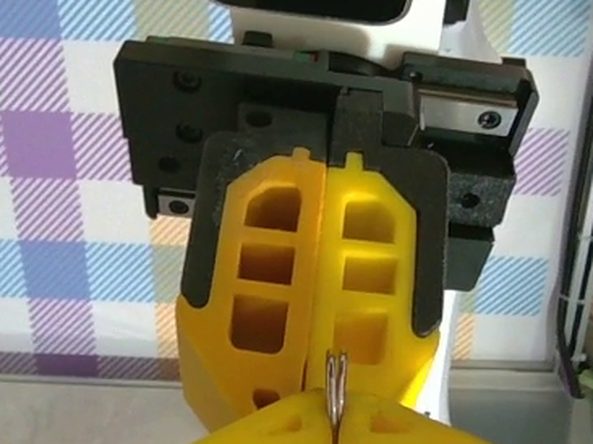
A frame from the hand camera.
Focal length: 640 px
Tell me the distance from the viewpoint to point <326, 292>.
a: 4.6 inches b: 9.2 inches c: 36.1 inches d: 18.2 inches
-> a
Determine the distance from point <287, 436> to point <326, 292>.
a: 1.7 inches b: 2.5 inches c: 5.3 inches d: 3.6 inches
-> a
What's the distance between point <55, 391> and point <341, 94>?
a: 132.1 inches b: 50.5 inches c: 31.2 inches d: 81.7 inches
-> c
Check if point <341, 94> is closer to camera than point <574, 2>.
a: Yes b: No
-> a
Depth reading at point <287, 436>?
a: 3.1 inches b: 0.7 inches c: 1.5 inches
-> a
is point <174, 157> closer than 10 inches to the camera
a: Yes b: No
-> a
